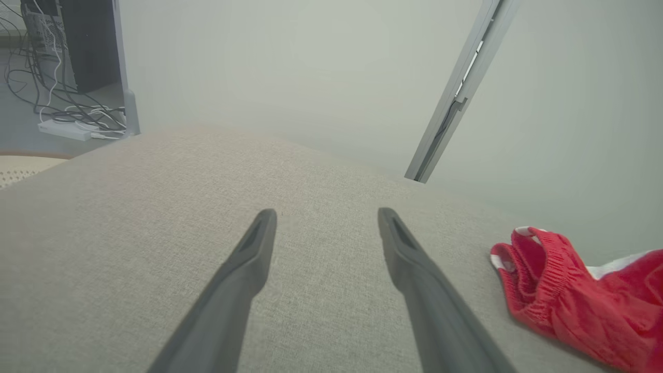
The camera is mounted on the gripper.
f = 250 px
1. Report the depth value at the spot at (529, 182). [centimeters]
67.6
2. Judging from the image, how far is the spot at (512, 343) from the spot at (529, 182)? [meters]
0.621
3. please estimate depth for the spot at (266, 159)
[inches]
15.2
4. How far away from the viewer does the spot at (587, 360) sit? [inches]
8.2
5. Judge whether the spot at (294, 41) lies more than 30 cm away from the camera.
Yes.
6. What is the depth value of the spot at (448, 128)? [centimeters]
66.7
